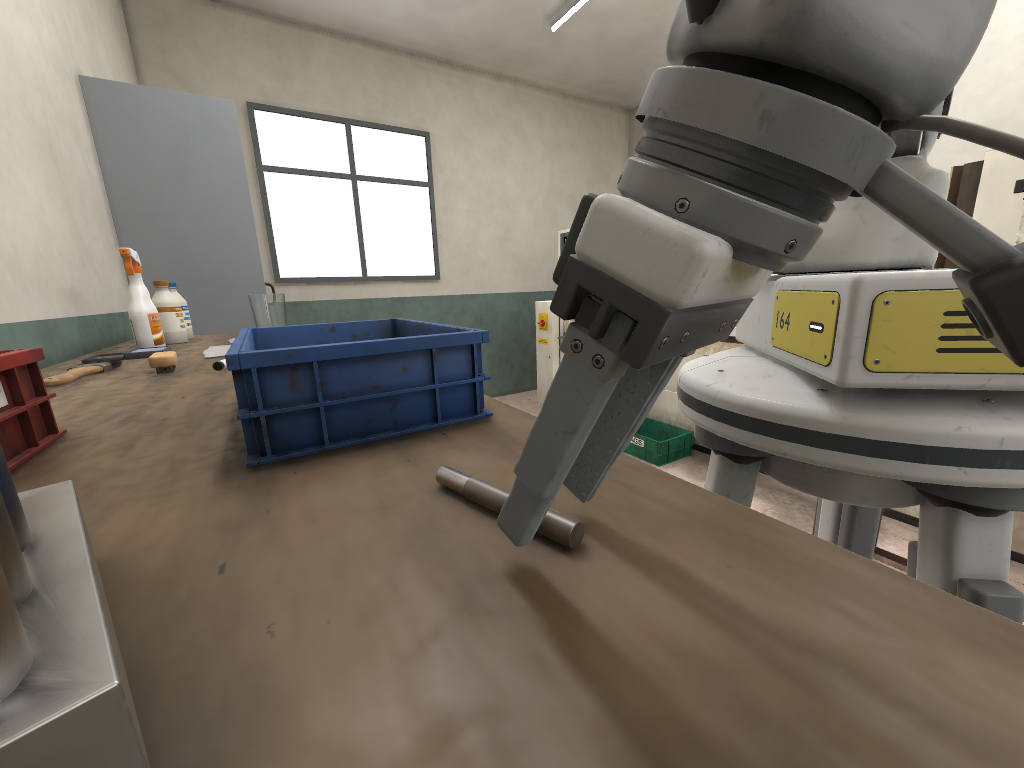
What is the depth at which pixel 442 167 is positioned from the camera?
3.366 metres

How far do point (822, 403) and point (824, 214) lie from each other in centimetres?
27.7

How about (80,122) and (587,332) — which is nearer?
(587,332)

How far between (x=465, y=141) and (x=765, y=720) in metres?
3.963

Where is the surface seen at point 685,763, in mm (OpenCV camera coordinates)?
(48, 104, 112)

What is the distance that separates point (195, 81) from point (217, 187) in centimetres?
156.6

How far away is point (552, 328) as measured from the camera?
278.8 centimetres

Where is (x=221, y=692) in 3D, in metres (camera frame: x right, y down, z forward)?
(-0.098, 0.104, 0.137)

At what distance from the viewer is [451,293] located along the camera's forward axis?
359.8 cm

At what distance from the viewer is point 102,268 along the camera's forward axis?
1328 millimetres

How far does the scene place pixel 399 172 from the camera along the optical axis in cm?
319.4

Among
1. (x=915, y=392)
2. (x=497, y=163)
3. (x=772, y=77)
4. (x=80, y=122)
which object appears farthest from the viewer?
(x=497, y=163)

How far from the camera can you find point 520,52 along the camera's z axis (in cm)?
313.9

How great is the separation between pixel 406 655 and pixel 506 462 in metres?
0.171

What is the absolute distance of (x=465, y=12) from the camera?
266.6 centimetres

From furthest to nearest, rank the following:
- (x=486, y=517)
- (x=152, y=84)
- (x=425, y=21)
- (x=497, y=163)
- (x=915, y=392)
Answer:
1. (x=497, y=163)
2. (x=425, y=21)
3. (x=152, y=84)
4. (x=915, y=392)
5. (x=486, y=517)

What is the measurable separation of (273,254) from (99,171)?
140.5 centimetres

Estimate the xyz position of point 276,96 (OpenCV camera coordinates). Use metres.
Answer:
(-1.571, -1.918, 2.723)

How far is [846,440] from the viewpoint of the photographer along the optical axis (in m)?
0.311

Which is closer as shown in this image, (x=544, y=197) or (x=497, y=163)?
(x=497, y=163)

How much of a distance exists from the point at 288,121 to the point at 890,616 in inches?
142.63

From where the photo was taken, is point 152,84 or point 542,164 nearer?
point 152,84

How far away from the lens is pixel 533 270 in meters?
3.991
